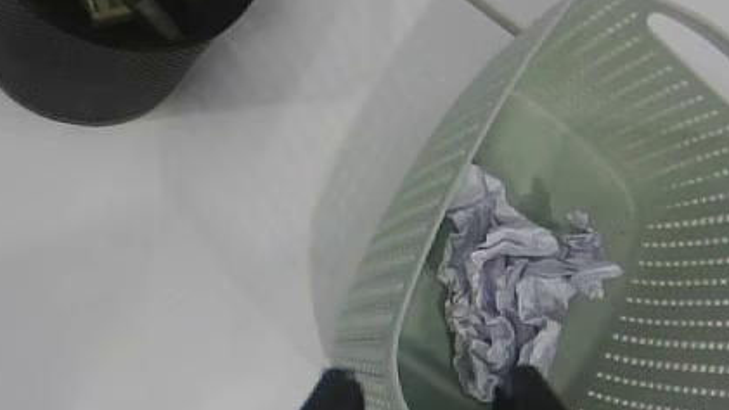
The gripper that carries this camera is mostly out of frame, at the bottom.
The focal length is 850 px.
How far is the green basket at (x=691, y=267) laterally from where the fingertips are?
Options: 5.2 inches to the right | 5.2 inches to the left
=> 5.2 inches to the right
Relative to the hand, does the crumpled waste paper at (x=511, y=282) fall on the left or right?
Options: left | right
=> right
Guess how far the crumpled waste paper is from the lens.
Options: 14.3 inches | 25.2 inches | 44.5 inches
=> 14.3 inches
Along the line the hand is pointing, how far ahead of the fingertips does the green basket lie?
Options: 61.7 inches | 18.7 inches | 10.3 inches | 34.0 inches
=> 10.3 inches
